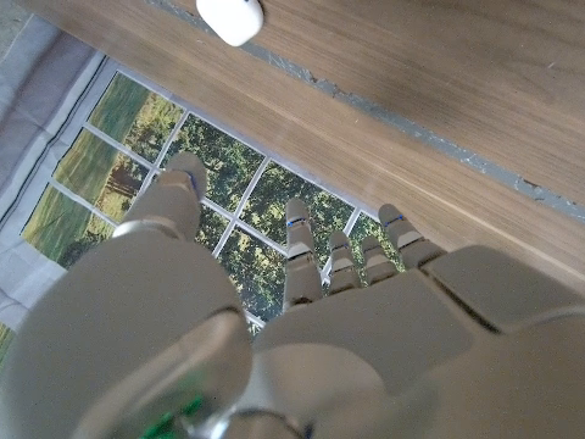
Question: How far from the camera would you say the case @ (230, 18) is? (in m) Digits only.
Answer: 0.215

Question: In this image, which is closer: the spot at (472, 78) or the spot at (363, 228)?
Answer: spot at (472, 78)

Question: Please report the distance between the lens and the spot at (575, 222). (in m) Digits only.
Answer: 0.204

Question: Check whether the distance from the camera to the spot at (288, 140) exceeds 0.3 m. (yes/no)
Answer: yes

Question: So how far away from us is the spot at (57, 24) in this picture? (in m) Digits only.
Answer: 0.640

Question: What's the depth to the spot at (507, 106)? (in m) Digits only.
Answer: 0.158

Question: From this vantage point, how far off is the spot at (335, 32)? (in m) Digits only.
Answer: 0.188

